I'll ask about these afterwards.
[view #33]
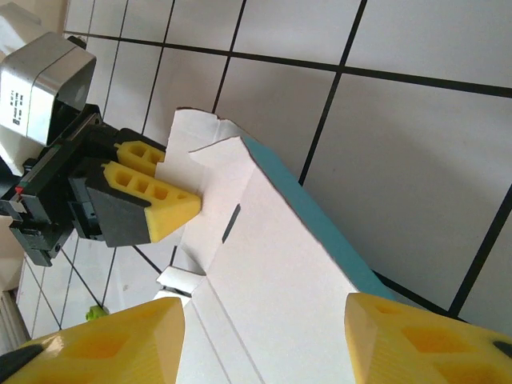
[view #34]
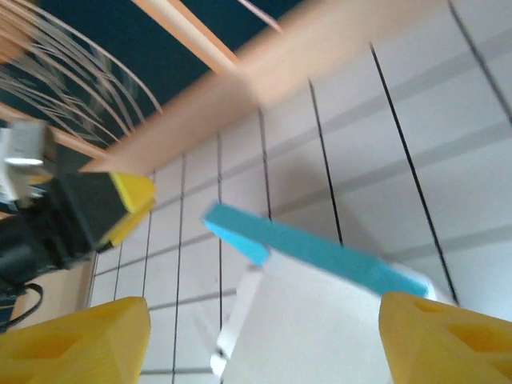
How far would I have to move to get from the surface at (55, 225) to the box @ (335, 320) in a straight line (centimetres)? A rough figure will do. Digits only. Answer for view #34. 29
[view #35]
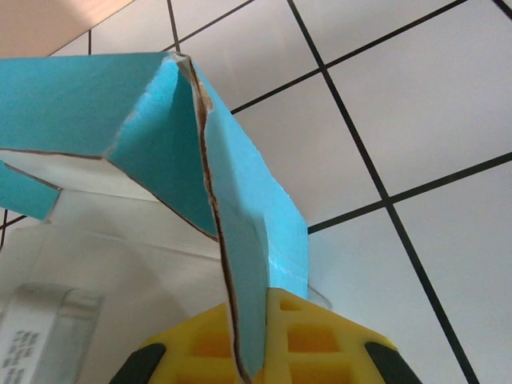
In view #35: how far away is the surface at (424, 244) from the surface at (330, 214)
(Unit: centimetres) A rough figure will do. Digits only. 5
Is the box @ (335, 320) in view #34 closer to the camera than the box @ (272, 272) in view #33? no
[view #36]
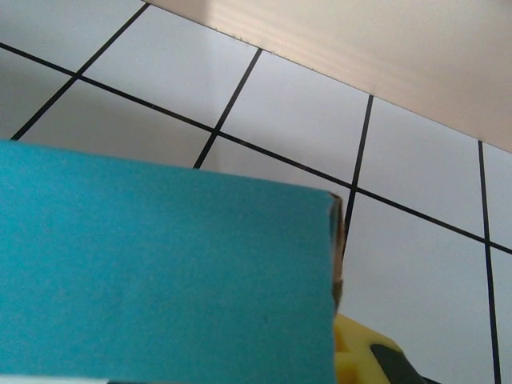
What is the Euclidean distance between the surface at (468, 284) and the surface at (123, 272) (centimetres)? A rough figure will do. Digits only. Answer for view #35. 19
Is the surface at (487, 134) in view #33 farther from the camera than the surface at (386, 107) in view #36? no
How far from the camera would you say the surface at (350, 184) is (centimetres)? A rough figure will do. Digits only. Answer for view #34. 40
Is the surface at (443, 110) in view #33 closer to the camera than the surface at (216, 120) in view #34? yes
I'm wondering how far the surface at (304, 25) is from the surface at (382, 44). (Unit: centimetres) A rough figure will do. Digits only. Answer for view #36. 6
